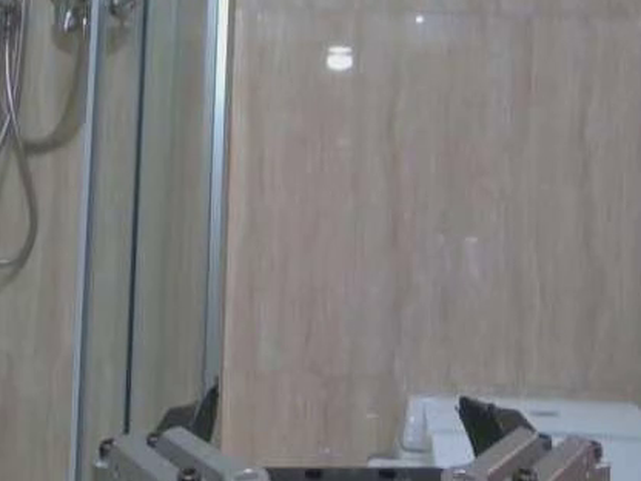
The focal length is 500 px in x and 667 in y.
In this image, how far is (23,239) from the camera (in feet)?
3.41

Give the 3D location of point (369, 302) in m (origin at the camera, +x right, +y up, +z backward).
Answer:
(0.101, -0.101, -1.058)

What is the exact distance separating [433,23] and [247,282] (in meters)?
0.59

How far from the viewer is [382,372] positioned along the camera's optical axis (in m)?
1.04

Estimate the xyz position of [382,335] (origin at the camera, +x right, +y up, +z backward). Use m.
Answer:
(0.130, -0.151, -1.048)

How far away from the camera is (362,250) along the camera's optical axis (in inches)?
42.19

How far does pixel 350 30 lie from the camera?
1128mm

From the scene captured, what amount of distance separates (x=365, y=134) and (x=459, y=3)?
1.003 ft

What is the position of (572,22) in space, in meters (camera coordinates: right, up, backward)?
(0.552, 0.358, -1.100)

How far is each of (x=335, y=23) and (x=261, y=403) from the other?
2.117ft

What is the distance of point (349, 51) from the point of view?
3.688 ft

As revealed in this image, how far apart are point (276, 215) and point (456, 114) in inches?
16.72

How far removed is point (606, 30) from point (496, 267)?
1.531 feet

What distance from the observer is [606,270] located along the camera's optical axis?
103.4cm

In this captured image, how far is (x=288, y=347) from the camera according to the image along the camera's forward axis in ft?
3.48

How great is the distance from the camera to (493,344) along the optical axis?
1.03m

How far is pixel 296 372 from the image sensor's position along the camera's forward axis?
1.05m

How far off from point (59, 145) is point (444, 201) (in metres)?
0.82
